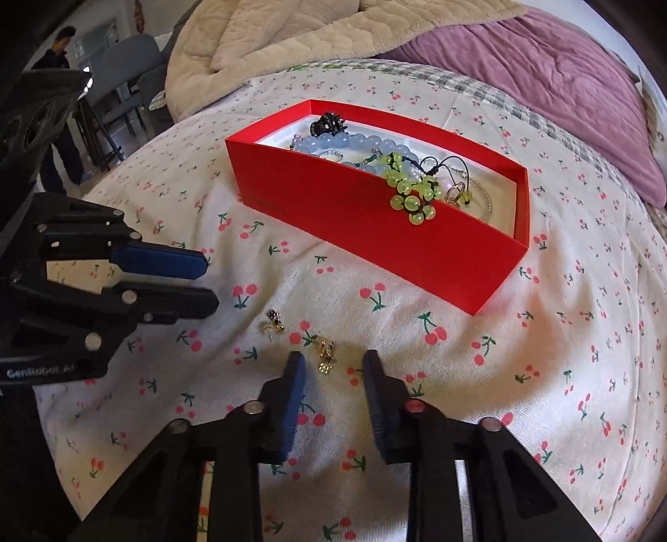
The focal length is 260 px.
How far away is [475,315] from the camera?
0.409 feet

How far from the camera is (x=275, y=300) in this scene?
0.134 meters

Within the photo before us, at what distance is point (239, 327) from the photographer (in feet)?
0.417

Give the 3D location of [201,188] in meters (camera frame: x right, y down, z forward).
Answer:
(-0.114, -0.090, 0.186)

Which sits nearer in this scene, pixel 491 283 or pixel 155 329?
pixel 491 283

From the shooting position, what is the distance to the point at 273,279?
0.459ft

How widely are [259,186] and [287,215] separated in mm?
27

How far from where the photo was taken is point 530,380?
9.1 centimetres

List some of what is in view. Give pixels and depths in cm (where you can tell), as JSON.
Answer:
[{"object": "green bead bracelet", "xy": [411, 192]}, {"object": "purple blanket", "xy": [562, 75]}, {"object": "cream quilt", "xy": [291, 37]}, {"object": "gold earring", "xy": [326, 355], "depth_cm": 12.0}]

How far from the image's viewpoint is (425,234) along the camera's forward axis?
107 mm

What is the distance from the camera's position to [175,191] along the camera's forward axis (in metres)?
0.193

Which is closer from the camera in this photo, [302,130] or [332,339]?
[332,339]

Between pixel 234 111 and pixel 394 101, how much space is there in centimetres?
23.3

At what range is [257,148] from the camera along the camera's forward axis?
0.124m

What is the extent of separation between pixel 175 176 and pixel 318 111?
0.160 m

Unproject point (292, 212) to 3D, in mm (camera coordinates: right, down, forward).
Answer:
(-26, -50, 152)

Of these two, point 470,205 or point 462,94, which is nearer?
point 470,205

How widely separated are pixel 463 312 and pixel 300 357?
0.088 metres
